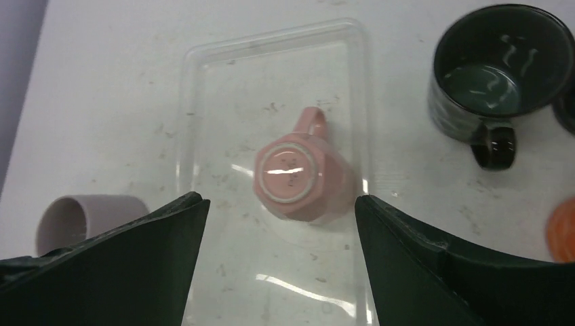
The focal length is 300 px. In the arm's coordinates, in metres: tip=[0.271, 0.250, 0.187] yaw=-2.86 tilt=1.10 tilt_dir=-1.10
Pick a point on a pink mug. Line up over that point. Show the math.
Pink mug: at (302, 173)
Spot straight below the gripper: (320, 206)
Gap right in the image ≈ -0.010 m
Gap up in the image ≈ 0.025 m
Image right, in the arm's axes = (cos(yaw), sin(yaw)) = (cos(-2.86), sin(-2.86)) = (-0.961, -0.278)
Image up, in the arm's axes = (-sin(yaw), cos(yaw)) = (0.278, -0.961)
Move = gap right · image right + gap up · image up = -0.010 · (-0.961, -0.278) + 0.025 · (0.278, -0.961) = (0.017, -0.021) m
Target = tip + move = (0.271, 0.250) + (0.017, -0.021) = (0.288, 0.229) m
Distance to move = √(0.017² + (-0.021)²) = 0.027 m
Lined up to begin with (within 0.02 m)? 0.027 ≥ 0.02, so no
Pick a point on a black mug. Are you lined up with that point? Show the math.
Black mug: at (504, 67)
Spot straight below the gripper: (320, 206)
Gap right in the image ≈ 0.162 m
Gap up in the image ≈ 0.132 m
Image right, in the arm's axes = (cos(yaw), sin(yaw)) = (cos(-2.86), sin(-2.86)) = (-0.961, -0.278)
Image up, in the arm's axes = (-sin(yaw), cos(yaw)) = (0.278, -0.961)
Move = gap right · image right + gap up · image up = 0.162 · (-0.961, -0.278) + 0.132 · (0.278, -0.961) = (-0.119, -0.172) m
Target = tip + move = (0.271, 0.250) + (-0.119, -0.172) = (0.152, 0.078) m
Distance to move = √((-0.119)² + (-0.172)²) = 0.209 m
Lined up (within 0.02 m)? 0.209 ≥ 0.02, so no
